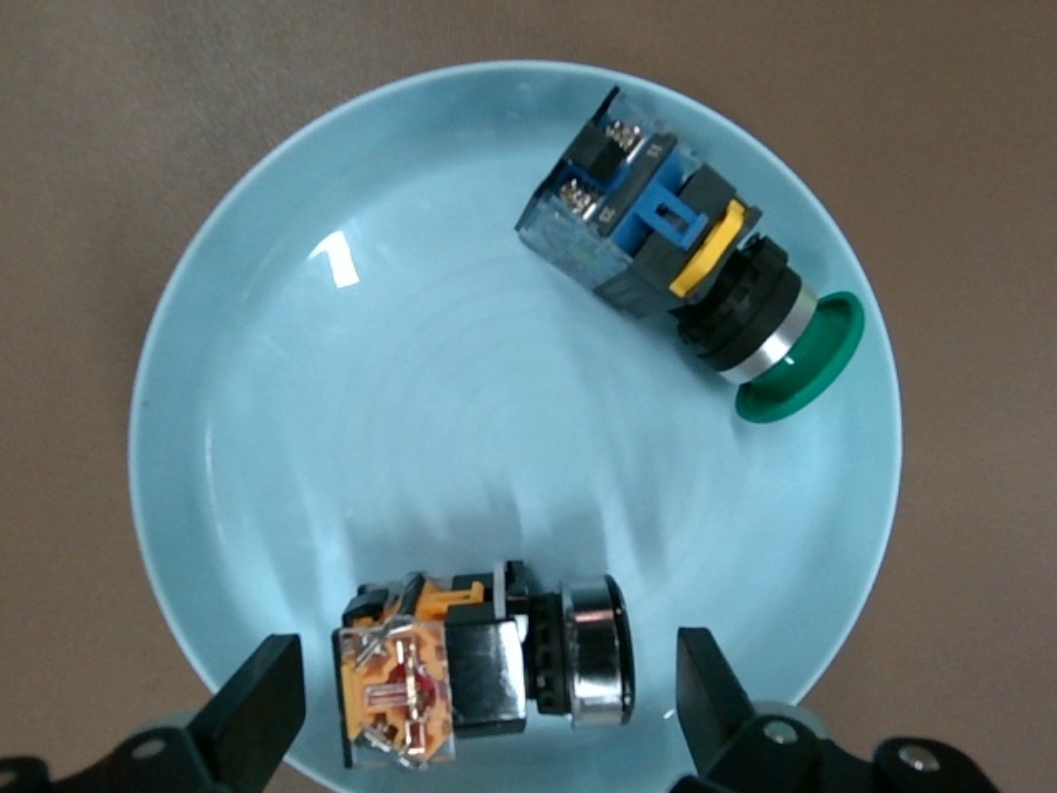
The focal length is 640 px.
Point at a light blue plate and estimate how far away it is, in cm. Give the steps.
Pixel: (380, 395)
Edge pixels: (132, 425), (899, 429)
Apparent size = sqrt((899 - 132)^2 + (429 - 425)^2) = 767 px
Real size: about 18.2 cm
Depth = focal length * real size / apparent size = 640 * 18.2 / 767 = 15.2 cm
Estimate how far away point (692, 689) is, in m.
0.13
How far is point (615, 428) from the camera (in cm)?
17.1
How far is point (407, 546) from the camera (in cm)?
16.7
